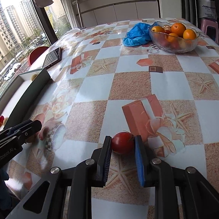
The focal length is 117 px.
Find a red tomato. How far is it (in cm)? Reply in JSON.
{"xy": [122, 143], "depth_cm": 10.6}
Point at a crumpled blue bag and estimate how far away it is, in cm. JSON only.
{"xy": [136, 34], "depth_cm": 25.8}
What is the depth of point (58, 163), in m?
0.127
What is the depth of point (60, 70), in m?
0.274
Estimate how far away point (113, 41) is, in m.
0.317
